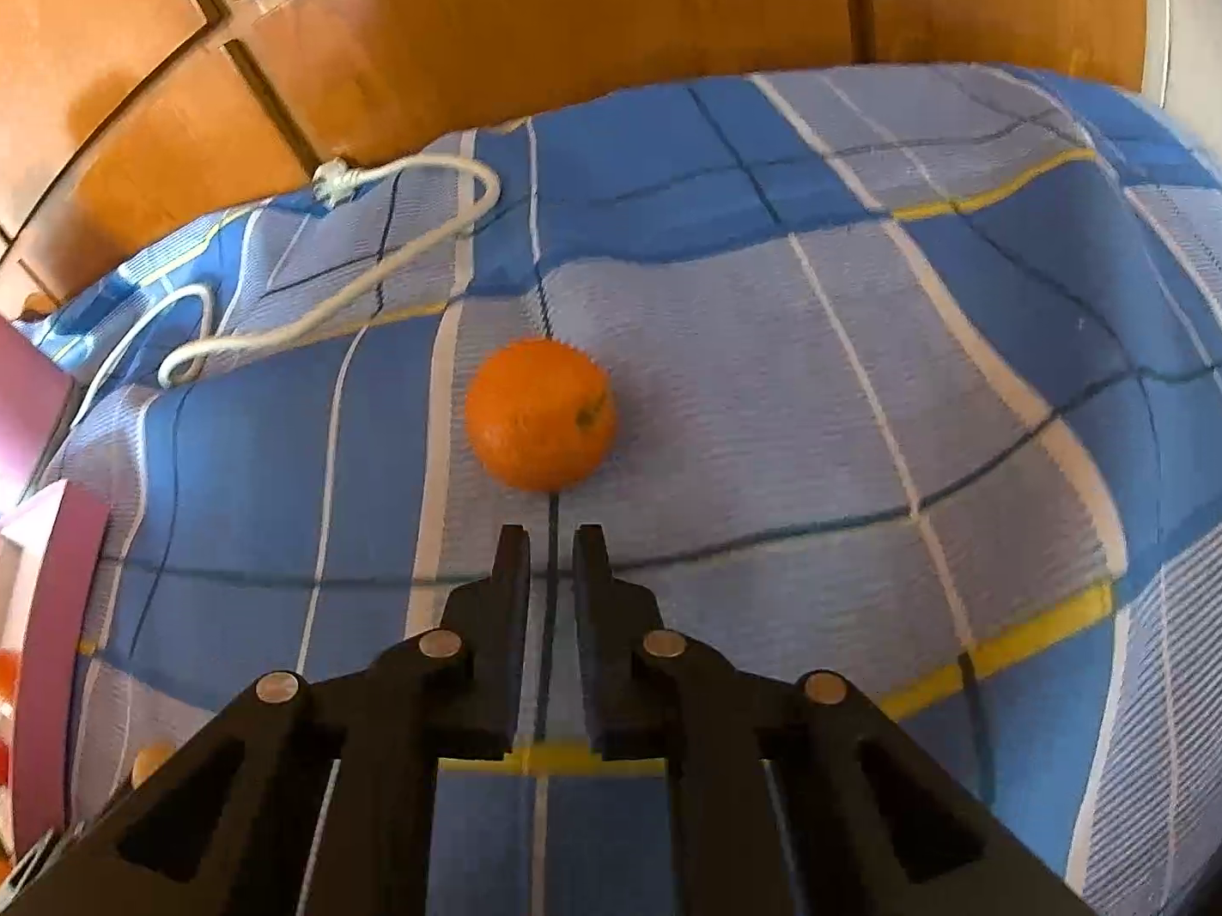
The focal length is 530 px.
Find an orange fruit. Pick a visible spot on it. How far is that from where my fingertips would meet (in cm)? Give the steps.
Where the fingertips would meet: at (552, 544), depth: about 12.9 cm
Orange fruit: at (539, 402), depth: about 12.2 cm
Forward = object depth - fingertip depth = 12.2 - 12.9 = -0.7 cm
Right of the fingertips: about -0.3 cm
Down from the fingertips: about -3.6 cm
Total distance = sqrt(forward^2 + right^2 + down^2) = sqrt((-0.7)^2 + (-0.3)^2 + (-3.6)^2) = 3.7 cm
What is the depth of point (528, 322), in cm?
18.0
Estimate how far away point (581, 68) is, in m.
0.28
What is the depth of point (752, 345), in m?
0.15
